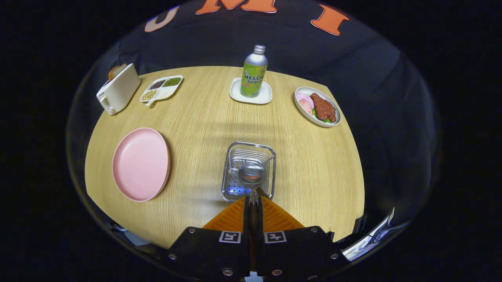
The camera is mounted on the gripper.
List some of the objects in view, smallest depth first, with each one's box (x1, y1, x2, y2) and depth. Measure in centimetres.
green soda bottle: [240, 45, 268, 98]; 25.3 cm
white divided dish: [139, 75, 183, 106]; 33.0 cm
brown meat patty: [310, 93, 336, 123]; 37.5 cm
white divided dish: [229, 78, 272, 104]; 39.4 cm
white divided dish: [293, 87, 342, 127]; 42.1 cm

